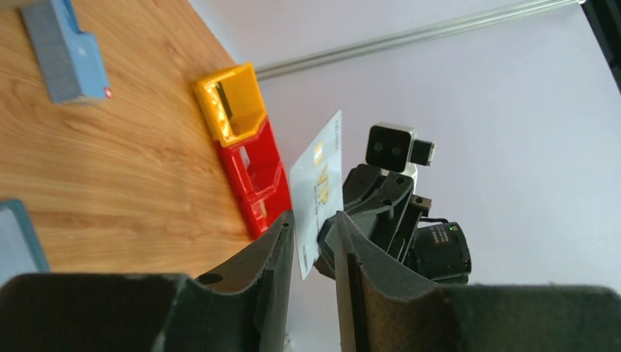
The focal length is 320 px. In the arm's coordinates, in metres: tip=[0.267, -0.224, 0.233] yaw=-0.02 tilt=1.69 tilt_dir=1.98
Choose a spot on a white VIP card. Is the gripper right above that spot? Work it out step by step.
White VIP card: at (315, 182)
Spot straight below the gripper: left of the picture
Offset right in the picture ≈ -0.008 m, ignoring height (the point only appears right of the landing spot because of the viewpoint)
Offset up in the picture ≈ 0.016 m
Picture right, in the arm's axes = (cos(yaw), sin(yaw)) = (cos(-0.02), sin(-0.02)) = (1.000, -0.020)
Picture up, in the arm's axes = (-sin(yaw), cos(yaw)) = (0.020, 1.000)
Move = offset right × picture right + offset up × picture up = -0.008 × (1.000, -0.020) + 0.016 × (0.020, 1.000) = (-0.008, 0.016) m
New position = tip + move = (0.267, -0.224) + (-0.008, 0.016) = (0.259, -0.208) m
Distance to move = √((-0.008)² + 0.016²) = 0.018 m
Lined up (within 0.02 m)? 0.018 < 0.02, so yes
